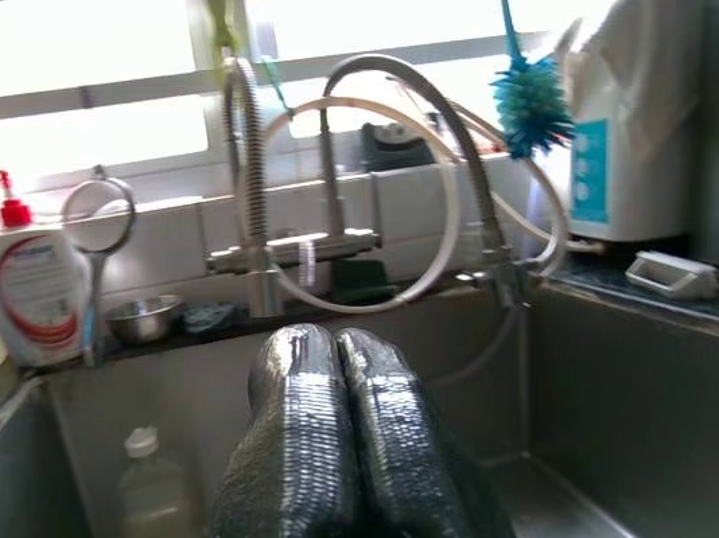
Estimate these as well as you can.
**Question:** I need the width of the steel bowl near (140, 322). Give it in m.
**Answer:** 0.070

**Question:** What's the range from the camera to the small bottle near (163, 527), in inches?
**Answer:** 20.4

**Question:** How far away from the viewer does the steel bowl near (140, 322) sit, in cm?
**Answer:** 54.0

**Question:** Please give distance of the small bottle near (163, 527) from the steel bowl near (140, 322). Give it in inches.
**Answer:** 8.0

